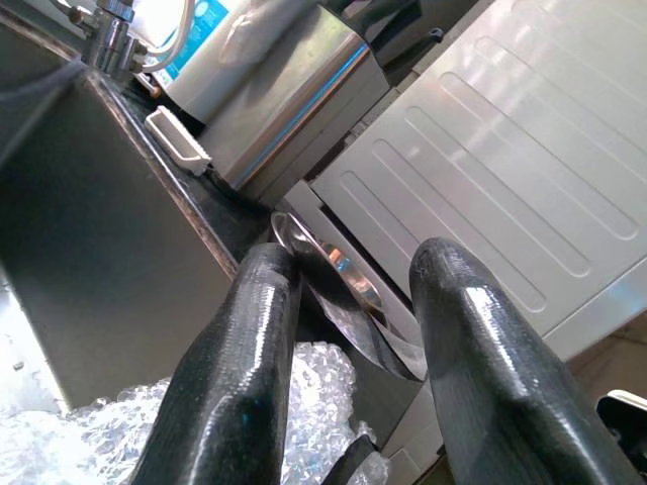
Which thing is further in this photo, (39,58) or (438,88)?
(438,88)

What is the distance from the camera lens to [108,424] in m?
0.14

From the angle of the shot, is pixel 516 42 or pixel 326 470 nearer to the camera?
pixel 326 470

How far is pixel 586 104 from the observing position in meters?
0.58

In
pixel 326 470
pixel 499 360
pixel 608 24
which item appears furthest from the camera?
pixel 608 24

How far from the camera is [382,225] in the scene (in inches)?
27.33

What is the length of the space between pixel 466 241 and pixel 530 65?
0.28 metres

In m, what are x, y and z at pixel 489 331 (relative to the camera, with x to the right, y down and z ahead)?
(0.025, 0.014, 0.062)

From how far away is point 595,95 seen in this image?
57.5cm

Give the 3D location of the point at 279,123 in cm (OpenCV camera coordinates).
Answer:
(-5.1, -12.9, 44.8)

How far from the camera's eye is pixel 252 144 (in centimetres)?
45.1

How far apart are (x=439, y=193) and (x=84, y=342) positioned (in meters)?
0.53

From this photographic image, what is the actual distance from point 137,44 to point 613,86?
2.005 ft

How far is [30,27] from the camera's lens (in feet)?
1.31

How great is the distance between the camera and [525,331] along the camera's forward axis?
0.06 metres

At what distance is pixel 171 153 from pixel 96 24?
0.14 meters

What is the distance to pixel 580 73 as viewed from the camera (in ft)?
1.92

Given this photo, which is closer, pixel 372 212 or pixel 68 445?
pixel 68 445

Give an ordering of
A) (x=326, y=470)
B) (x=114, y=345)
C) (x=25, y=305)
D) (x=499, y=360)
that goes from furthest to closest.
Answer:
(x=25, y=305) > (x=114, y=345) > (x=326, y=470) > (x=499, y=360)

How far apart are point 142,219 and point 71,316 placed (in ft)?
0.40

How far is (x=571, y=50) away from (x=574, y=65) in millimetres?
24

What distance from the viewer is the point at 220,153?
1.510 ft

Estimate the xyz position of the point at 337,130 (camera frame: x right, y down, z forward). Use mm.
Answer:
(13, -132, 487)
